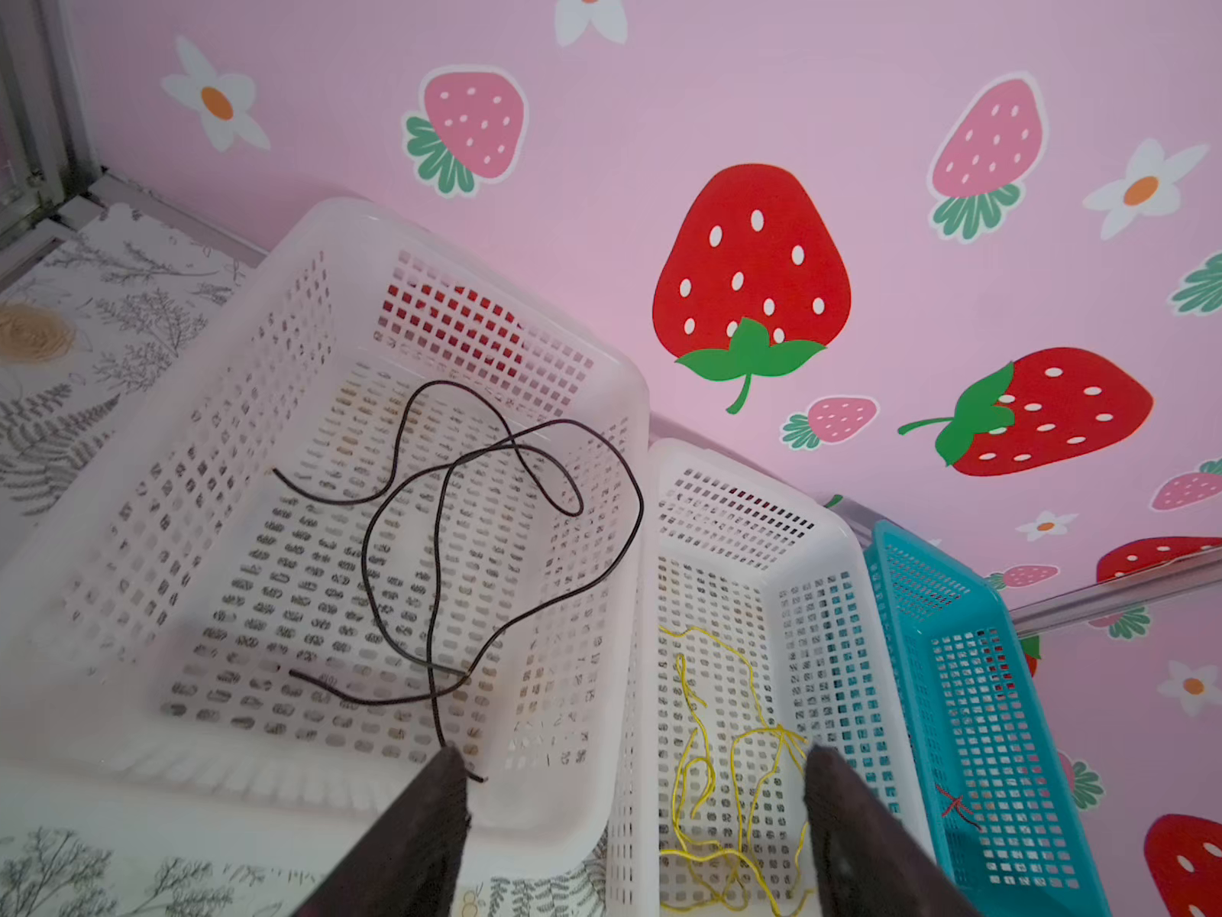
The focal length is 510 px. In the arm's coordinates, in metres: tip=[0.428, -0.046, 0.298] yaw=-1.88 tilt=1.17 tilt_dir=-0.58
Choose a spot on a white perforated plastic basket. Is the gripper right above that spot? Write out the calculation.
White perforated plastic basket: pixel (128, 717)
Spot straight below the gripper: (362, 852)
Error right in the picture ~ -0.123 m
Error up in the picture ~ 0.050 m
Picture right, in the arm's axes = (cos(yaw), sin(yaw)) = (cos(-1.88), sin(-1.88)) = (-0.304, -0.953)
Picture up, in the arm's axes = (-sin(yaw), cos(yaw)) = (0.953, -0.304)
Move = error right * picture right + error up * picture up = -0.123 * (-0.304, -0.953) + 0.050 * (0.953, -0.304) = (0.085, 0.102) m
Target = tip + move = (0.428, -0.046) + (0.085, 0.102) = (0.513, 0.056) m
Distance to move = sqrt(0.085**2 + 0.102**2) = 0.133 m
Lined up (within 0.02 m)? 0.133 >= 0.02, so no
